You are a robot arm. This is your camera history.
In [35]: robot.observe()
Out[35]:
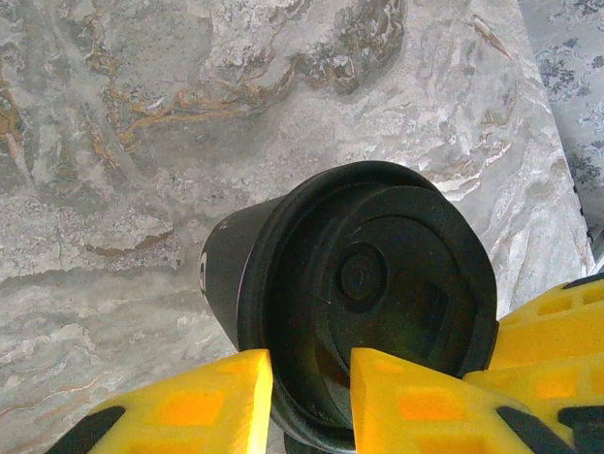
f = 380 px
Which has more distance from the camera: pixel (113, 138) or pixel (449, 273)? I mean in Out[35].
Pixel (113, 138).
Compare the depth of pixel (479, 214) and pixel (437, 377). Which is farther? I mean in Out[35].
Pixel (479, 214).
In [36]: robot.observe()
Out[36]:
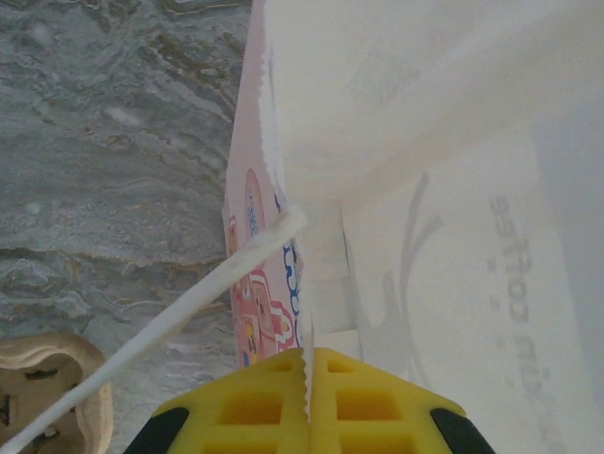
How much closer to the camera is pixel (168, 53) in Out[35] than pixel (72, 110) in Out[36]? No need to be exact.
16 cm.
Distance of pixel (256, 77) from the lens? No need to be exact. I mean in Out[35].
About 22 cm.
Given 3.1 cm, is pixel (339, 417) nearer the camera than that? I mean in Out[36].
No.
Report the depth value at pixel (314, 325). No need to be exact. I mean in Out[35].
About 9 cm.
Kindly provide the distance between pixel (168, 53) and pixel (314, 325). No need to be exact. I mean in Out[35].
About 17 cm.
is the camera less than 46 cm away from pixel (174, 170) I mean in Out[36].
Yes.
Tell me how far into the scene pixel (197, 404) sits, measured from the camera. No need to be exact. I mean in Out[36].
About 6 cm.
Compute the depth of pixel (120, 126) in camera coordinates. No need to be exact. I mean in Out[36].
About 36 cm.
